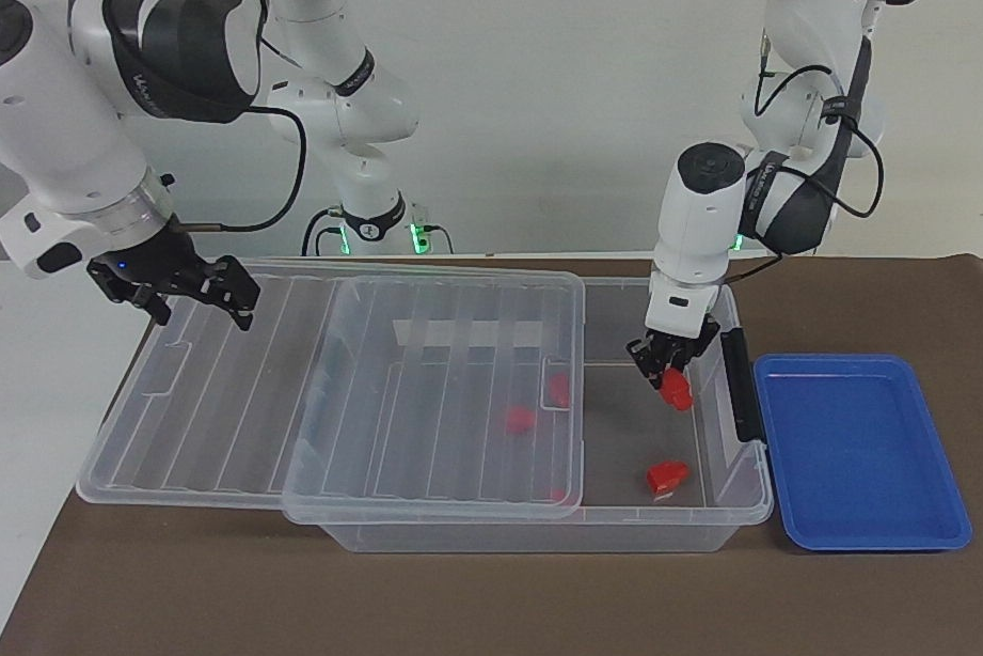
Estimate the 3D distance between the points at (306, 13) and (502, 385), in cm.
60.8
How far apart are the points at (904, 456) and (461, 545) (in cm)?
67.7
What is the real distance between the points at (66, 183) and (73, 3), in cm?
13.5
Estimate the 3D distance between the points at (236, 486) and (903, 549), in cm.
86.7
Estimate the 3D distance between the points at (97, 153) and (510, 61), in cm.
123.7
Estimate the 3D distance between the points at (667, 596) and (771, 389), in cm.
38.4
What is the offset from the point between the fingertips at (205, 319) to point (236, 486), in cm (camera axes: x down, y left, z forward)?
19.0, -2.1, 2.7
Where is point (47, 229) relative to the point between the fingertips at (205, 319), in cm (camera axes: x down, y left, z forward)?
-5.4, 1.5, -19.9
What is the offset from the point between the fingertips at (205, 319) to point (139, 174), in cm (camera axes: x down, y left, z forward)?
-10.1, -5.4, -19.1
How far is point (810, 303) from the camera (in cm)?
118.4
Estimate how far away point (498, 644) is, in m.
0.840
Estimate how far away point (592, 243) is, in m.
2.040
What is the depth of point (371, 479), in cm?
76.8
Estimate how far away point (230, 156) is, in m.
1.739
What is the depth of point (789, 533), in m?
0.918
